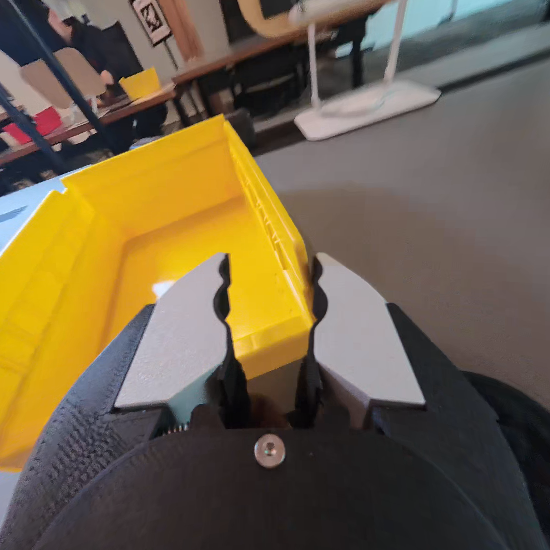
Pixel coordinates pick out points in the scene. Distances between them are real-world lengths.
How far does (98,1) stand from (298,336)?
7145 mm

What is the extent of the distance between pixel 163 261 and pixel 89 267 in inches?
2.95

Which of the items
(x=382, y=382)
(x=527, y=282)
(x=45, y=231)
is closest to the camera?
(x=382, y=382)

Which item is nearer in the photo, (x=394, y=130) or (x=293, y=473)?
(x=293, y=473)

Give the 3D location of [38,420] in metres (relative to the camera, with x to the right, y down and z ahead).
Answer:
(-0.153, 0.094, 0.164)

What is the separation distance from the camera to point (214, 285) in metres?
0.101

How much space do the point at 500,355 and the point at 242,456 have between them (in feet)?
0.589

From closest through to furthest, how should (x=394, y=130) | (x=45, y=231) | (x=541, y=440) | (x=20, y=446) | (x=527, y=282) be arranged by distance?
(x=541, y=440)
(x=20, y=446)
(x=527, y=282)
(x=45, y=231)
(x=394, y=130)

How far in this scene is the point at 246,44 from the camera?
4.904 ft

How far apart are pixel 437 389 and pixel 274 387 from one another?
130 mm

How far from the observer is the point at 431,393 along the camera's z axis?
6.4 cm

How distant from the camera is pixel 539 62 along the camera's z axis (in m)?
0.421

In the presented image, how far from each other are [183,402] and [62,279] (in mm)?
247

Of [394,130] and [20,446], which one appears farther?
[394,130]

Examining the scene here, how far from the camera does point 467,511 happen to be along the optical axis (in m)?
0.042

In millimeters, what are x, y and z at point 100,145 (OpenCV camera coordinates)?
(-1110, -817, 1611)

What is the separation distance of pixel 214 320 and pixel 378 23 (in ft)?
17.213

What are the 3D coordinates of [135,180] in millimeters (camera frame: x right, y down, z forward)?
(-177, -119, 321)

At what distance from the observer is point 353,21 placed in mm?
1339

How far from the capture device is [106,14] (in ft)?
14.880

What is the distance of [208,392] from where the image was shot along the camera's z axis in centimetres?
6.8

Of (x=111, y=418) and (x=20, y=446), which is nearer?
(x=111, y=418)

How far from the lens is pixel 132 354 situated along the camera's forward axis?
0.240 feet
